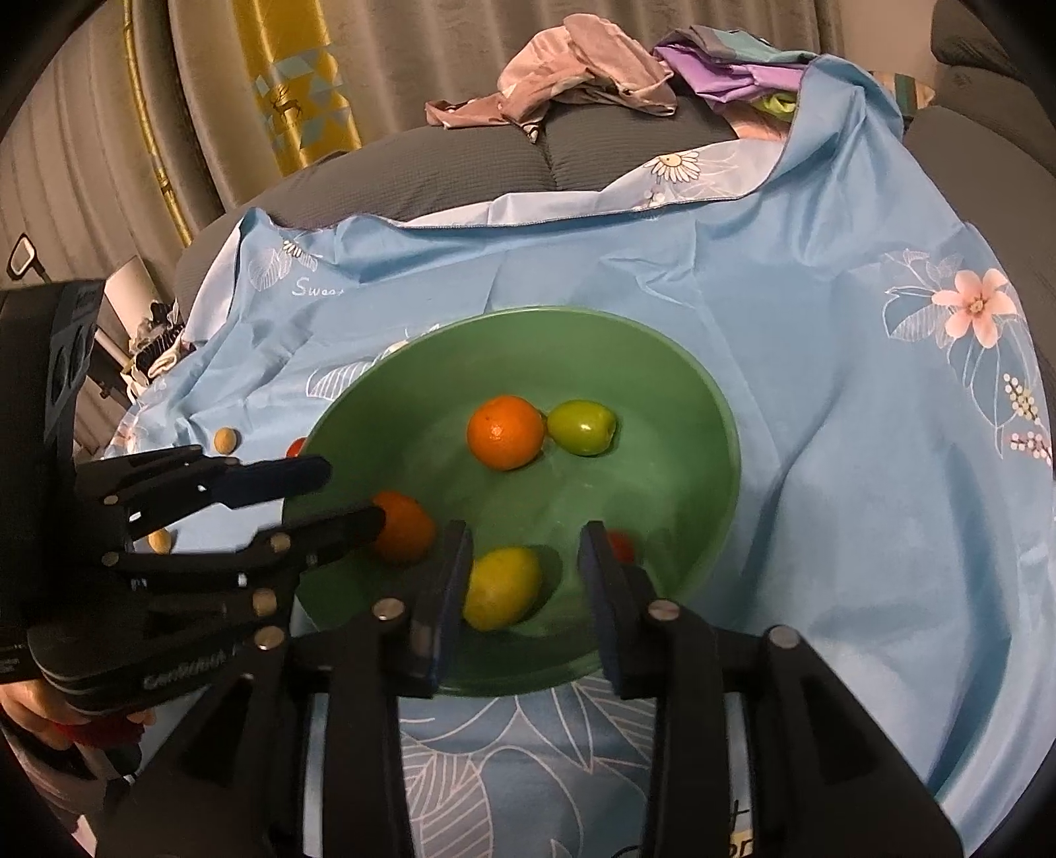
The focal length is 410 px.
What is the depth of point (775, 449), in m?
0.222
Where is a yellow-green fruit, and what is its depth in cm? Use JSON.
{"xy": [507, 576], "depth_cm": 16.9}
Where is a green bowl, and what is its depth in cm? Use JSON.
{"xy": [665, 484], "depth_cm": 21.0}
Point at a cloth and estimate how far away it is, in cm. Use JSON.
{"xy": [859, 329], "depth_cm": 27.8}
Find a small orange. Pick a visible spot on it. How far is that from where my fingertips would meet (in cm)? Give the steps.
Where the fingertips would meet: at (533, 543), depth: about 12.9 cm
Small orange: at (507, 430), depth: about 22.8 cm
Ahead = object depth - fingertip depth = 22.8 - 12.9 = 9.9 cm
Right of the fingertips: about -1.4 cm
Down from the fingertips: about -3.7 cm
Distance = sqrt(ahead^2 + right^2 + down^2) = sqrt(9.9^2 + (-1.4)^2 + (-3.7)^2) = 10.7 cm
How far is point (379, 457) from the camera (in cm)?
23.6
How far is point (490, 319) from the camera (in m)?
0.237
